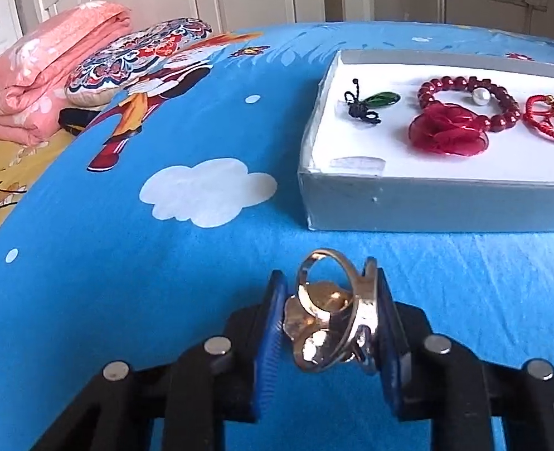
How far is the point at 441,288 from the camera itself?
0.124m

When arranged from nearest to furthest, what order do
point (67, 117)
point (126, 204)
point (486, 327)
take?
point (486, 327)
point (126, 204)
point (67, 117)

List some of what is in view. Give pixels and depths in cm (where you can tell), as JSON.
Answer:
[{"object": "tray", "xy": [513, 206], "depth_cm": 12.1}, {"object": "gold ring", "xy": [332, 321]}]

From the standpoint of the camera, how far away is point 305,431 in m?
0.098

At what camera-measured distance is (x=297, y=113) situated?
0.809 feet

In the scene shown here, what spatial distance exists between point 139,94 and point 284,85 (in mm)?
166

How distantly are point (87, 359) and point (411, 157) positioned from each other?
0.197 m

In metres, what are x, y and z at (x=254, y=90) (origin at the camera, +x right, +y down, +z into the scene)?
(-0.022, -0.121, 0.293)

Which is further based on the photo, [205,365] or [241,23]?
[241,23]

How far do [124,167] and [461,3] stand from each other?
2.633ft

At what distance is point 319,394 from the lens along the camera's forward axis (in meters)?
0.106

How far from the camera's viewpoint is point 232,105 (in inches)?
10.89

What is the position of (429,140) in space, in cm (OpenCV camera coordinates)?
(8.7, -4.8, 17.8)

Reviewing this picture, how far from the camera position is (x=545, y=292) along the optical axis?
0.356ft

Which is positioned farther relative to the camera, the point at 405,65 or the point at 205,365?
the point at 405,65

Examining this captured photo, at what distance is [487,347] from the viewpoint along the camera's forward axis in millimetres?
102

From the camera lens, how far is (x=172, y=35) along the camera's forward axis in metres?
0.617
